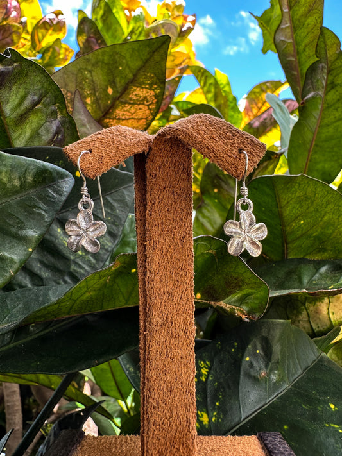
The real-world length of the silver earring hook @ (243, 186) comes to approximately 1.9 cm.
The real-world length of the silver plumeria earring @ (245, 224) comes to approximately 2.9 cm.
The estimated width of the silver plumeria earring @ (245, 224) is 1.1 cm.
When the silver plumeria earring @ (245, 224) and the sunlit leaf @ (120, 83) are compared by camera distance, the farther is the sunlit leaf.
